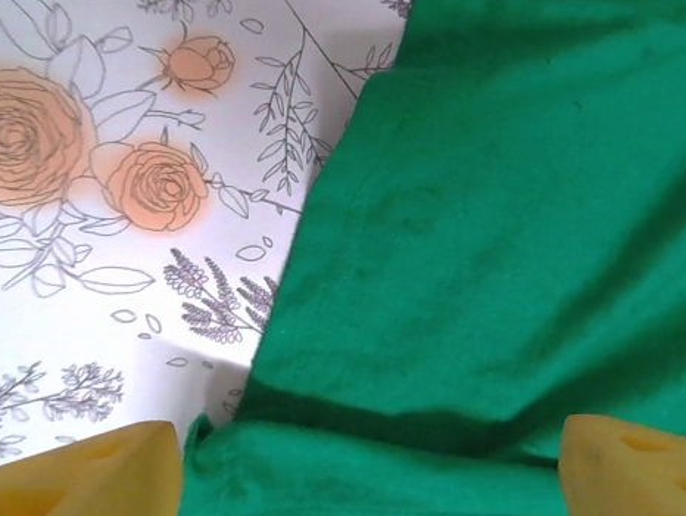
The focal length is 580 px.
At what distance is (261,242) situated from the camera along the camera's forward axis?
0.183 m

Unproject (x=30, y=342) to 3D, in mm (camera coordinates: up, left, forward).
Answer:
(-25, 92, 171)

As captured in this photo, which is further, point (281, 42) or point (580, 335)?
point (580, 335)

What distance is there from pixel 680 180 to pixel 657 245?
28 millimetres

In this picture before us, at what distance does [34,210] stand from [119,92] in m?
0.042

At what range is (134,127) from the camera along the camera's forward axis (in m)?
0.171

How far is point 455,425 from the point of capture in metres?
0.201

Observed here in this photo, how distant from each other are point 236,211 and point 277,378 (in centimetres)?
5.5

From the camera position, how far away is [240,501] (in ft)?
0.565

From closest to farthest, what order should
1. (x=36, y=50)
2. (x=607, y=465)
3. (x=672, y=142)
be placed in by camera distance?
(x=607, y=465) → (x=36, y=50) → (x=672, y=142)

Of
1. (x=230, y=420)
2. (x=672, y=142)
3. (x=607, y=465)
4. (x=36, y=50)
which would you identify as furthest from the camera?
(x=672, y=142)

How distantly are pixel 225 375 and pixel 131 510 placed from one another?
0.348 ft

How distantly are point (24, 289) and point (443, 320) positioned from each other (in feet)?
0.428

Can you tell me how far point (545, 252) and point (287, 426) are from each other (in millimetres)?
106

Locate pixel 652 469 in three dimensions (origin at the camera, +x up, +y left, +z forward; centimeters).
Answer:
(-2.6, -3.8, 7.1)

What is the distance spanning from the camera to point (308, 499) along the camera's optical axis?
0.588 feet

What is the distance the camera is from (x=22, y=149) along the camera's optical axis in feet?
0.542

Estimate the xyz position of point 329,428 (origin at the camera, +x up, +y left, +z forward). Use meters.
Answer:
(-0.056, 0.004, 0.191)

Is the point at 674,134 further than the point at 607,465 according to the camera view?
Yes

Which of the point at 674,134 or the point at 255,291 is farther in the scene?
the point at 674,134

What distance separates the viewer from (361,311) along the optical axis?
19.0 centimetres

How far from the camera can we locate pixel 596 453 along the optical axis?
0.080m

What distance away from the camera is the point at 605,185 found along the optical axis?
205 mm
